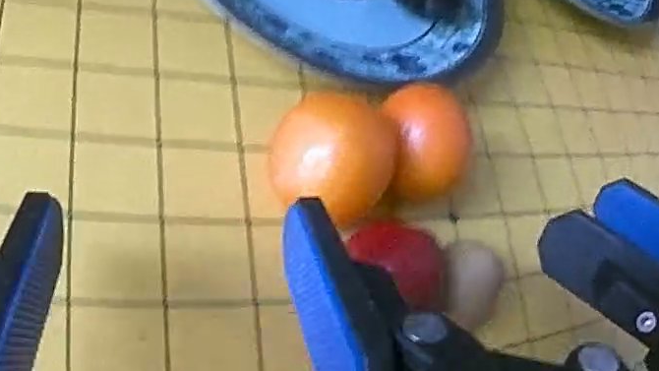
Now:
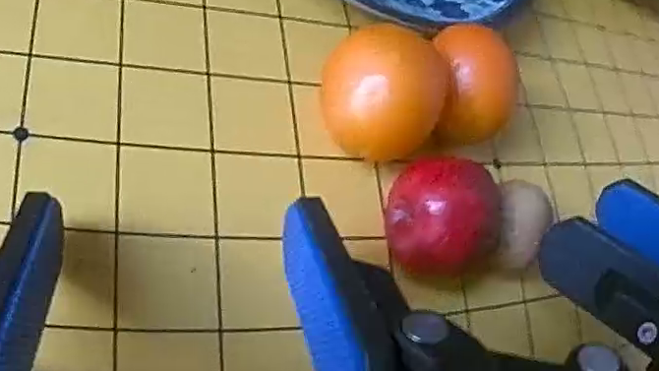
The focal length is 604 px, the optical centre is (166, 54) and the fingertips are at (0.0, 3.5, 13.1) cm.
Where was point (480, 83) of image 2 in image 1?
[433, 143]
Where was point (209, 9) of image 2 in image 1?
[161, 75]
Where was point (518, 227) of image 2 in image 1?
[466, 288]
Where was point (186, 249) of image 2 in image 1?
[136, 317]
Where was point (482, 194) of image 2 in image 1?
[426, 260]
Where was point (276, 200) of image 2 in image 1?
[225, 265]
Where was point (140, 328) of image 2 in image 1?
out of view
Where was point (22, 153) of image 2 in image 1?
out of view
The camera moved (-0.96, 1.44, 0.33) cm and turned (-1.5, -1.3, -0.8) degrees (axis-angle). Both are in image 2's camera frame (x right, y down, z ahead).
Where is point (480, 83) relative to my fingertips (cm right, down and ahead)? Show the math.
Same point in image 1: (433, 143)
Lens distortion: too large to triangulate
Depth ~ 14.8 cm
Right of the camera ~ 8.5 cm
Down from the camera ~ 0.8 cm
Offset = (right, down, depth) - fingertips = (8.5, 0.8, 14.8) - (0.0, 3.5, 13.1) = (8.5, -2.7, 1.7) cm
If I closed now, would that point be between the fingertips? no
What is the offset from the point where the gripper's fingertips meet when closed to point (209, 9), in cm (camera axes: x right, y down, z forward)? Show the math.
Same point in image 1: (161, 75)
Lens distortion: small
Corrected for the turn = (161, 75) rotated by (1.5, 1.3, 0.8) degrees = (175, 59)
Shift in y = 59 - 9 = 50 px
Pixels from centre = 59 - 54 = 5 px
Depth = (focal length * move down - pixels from centre * move ahead) / shift = (604 * 1.44 - 5 * 0.33) / 50 = (869.76 - 1.65) / 50 = 868.11 / 50 = 17.4 cm
Right of the camera = (x - centre x) * depth / focal length = (209 - 166) * 17.4 / 604 = 1.2 cm
Down from the camera = (y - centre y) * depth / focal length = (9 - 54) * 17.4 / 604 = -1.3 cm
Offset = (right, down, depth) - fingertips = (1.2, -1.3, 17.4) - (0.0, 3.5, 13.1) = (1.2, -4.8, 4.3) cm
If I closed now, would that point be between the fingertips? no
